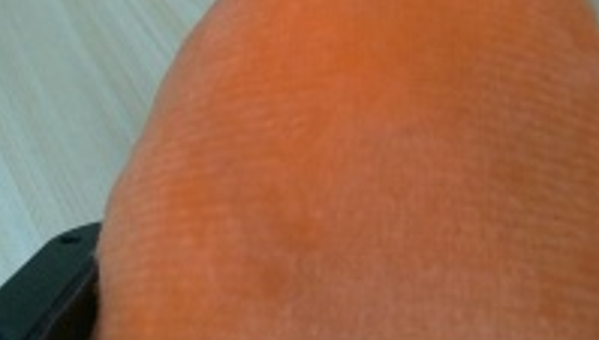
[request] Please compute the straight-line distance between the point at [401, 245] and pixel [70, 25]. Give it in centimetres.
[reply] 19.7cm.
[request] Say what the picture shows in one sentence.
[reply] The picture shows a blurry close-up of an orange, finely ribbed object in front of a pale wood-grain surface, with a black part at the lower left.
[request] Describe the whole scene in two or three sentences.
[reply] A rounded orange object with a fine ribbed, fabric-like texture fills most of the view, very close to the camera. Behind it is a pale, light-grained surface. A black part, probably of the gripper, shows at the lower left edge.
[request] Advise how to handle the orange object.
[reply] Grip it gently, as it may be soft.
